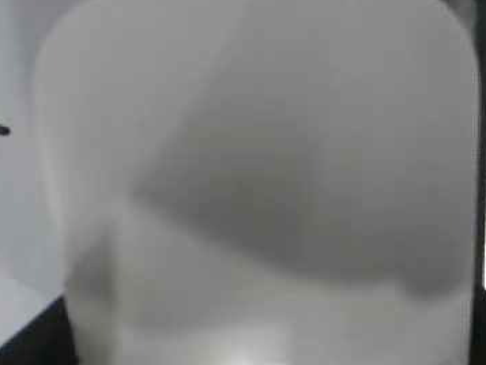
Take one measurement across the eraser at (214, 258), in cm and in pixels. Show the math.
True size: about 5.8 cm
Edges: (66, 258), (473, 258)
Size in pixels = 473 - 66 = 407 px
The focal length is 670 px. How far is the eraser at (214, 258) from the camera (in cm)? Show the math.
Distance = focal length * true size / size in pixels = 670 * 5.8 / 407 = 9.5 cm
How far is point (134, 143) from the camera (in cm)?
9.0
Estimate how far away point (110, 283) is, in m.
0.097
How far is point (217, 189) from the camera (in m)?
0.092
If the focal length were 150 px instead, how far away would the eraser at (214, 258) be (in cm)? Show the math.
Distance = focal length * true size / size in pixels = 150 * 5.8 / 407 = 2.1 cm
